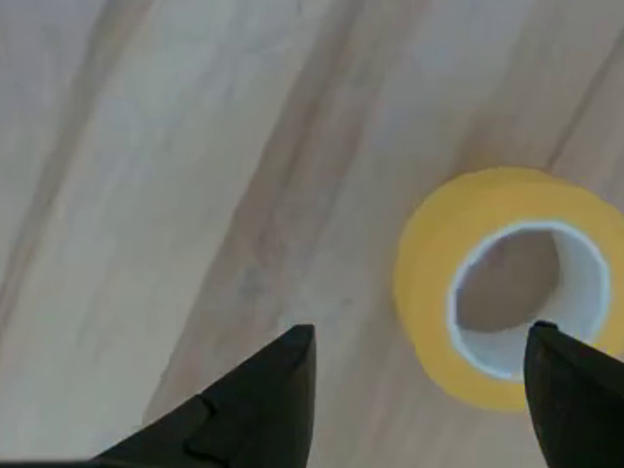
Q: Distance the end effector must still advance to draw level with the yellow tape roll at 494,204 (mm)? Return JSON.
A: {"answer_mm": 28}
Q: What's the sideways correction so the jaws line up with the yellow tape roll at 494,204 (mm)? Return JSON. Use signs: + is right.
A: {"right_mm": 20}
